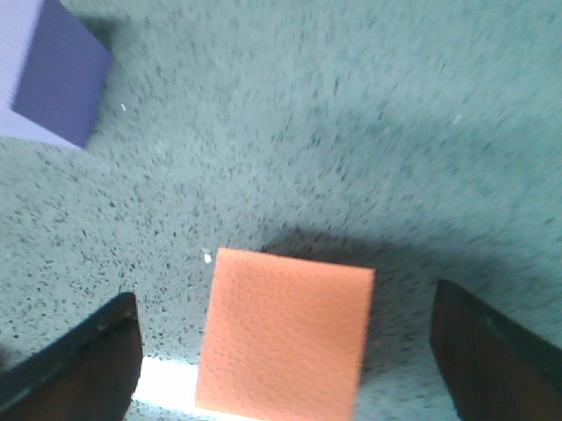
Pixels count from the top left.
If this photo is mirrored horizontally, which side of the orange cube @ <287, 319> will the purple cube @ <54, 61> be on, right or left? right
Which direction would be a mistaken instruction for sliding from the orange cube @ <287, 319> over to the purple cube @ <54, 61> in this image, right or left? right
